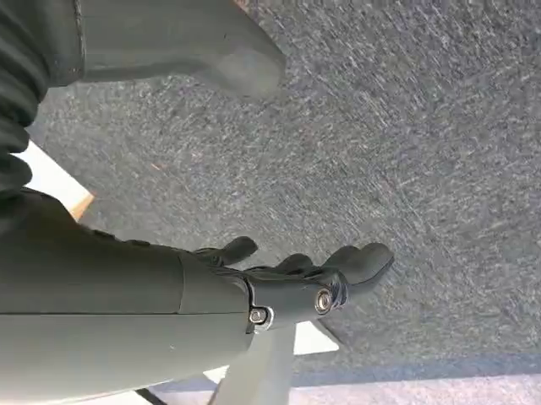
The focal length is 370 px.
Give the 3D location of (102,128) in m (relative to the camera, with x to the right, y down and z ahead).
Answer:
(-0.462, -0.205, 1.038)

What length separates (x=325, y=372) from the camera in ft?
4.542

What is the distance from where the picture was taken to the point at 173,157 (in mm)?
988

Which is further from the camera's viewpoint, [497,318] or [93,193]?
[93,193]

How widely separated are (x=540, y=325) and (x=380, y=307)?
1.250ft

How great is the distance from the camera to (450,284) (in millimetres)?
859

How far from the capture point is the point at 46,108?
1.082m

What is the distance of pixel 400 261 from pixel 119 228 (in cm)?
97.4

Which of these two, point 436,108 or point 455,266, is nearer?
point 436,108

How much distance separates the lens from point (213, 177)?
972 mm

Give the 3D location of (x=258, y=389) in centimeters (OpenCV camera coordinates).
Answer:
(-3.3, 52.4, 101.7)

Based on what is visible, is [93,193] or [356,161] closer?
[356,161]

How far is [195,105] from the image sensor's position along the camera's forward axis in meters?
0.848

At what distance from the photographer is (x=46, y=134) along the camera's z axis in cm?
116.4

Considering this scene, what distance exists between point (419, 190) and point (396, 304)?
395 millimetres

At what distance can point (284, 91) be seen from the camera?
72.9cm

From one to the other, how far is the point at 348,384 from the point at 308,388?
0.774 ft

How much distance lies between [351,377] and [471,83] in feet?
3.721

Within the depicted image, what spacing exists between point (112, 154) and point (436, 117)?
0.882 meters

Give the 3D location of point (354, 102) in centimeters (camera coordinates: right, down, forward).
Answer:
(15.9, -18.9, 68.2)

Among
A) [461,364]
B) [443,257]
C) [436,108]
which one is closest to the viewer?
[436,108]

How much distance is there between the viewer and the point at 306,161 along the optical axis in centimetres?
81.4

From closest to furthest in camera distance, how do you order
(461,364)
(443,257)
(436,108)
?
(436,108) → (443,257) → (461,364)
